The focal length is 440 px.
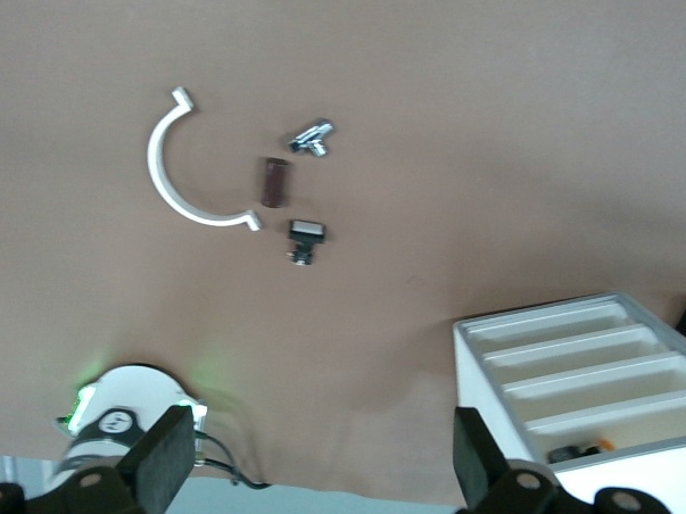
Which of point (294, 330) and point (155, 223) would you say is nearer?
point (155, 223)

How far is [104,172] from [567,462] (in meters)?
0.661

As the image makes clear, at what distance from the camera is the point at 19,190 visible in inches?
23.18

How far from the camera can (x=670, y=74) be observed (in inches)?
22.42

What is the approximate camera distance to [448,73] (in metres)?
0.555

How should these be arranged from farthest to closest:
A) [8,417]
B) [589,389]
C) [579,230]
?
[8,417], [579,230], [589,389]

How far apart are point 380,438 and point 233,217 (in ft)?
1.660

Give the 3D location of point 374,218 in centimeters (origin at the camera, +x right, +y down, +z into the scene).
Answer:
(4.6, -5.4, 63.5)

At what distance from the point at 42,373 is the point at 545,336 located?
0.819 meters

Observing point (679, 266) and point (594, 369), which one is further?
point (679, 266)

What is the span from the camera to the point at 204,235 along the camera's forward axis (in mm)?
631

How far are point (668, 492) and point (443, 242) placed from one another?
40.3 centimetres

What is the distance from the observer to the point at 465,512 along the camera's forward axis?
87mm

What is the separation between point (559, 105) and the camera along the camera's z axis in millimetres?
579

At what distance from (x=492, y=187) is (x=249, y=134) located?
0.341 metres

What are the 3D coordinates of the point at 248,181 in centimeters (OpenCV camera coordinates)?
(-12.7, -10.2, 60.0)

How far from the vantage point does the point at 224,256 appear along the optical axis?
646 millimetres

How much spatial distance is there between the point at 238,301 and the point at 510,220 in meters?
0.428

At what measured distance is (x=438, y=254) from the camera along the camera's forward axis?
0.665 meters

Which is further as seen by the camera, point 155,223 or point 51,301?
point 51,301

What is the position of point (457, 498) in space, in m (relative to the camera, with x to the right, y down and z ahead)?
(0.245, 0.516, 0.921)

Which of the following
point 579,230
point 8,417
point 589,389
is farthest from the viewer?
point 8,417

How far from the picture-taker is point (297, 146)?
56.6 cm
